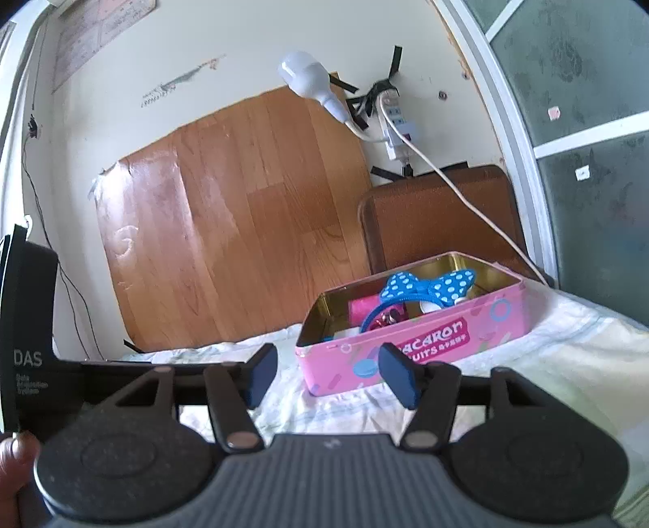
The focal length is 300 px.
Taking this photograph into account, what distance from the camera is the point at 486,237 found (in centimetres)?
61.0

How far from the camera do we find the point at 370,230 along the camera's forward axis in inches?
24.61

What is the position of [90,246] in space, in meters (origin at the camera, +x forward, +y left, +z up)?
(0.698, 0.738, 0.102)

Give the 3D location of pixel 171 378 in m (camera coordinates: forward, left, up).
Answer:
(0.078, 0.048, -0.029)

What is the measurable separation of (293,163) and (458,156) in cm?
36.9

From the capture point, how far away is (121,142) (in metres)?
0.633

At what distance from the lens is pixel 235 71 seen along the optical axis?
1.933 ft

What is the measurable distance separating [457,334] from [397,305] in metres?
0.148

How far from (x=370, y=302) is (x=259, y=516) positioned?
0.497m

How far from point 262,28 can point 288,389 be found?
822mm

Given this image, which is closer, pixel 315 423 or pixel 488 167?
pixel 315 423

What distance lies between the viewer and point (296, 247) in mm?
654

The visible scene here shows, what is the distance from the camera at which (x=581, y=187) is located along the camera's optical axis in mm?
378

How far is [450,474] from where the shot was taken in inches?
1.78

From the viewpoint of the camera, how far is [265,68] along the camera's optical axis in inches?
23.08

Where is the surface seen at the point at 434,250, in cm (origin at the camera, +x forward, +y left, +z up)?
(62.4, -21.7, 6.3)

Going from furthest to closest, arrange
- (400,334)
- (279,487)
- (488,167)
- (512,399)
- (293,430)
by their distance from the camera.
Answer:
(488,167)
(400,334)
(293,430)
(512,399)
(279,487)

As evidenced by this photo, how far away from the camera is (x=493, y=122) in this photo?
56.6 cm

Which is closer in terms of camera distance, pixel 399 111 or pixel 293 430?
pixel 293 430

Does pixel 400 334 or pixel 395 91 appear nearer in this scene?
pixel 400 334

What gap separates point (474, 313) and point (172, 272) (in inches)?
26.35

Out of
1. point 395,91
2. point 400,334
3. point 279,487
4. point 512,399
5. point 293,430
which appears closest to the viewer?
point 279,487

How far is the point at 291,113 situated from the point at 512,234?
570mm
